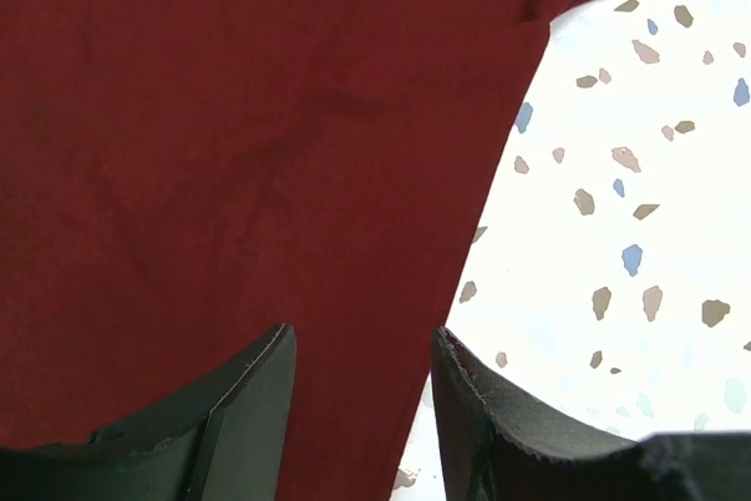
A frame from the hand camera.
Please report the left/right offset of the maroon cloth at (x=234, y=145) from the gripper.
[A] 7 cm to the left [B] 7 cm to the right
A

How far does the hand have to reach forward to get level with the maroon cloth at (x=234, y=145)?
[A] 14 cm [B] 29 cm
A

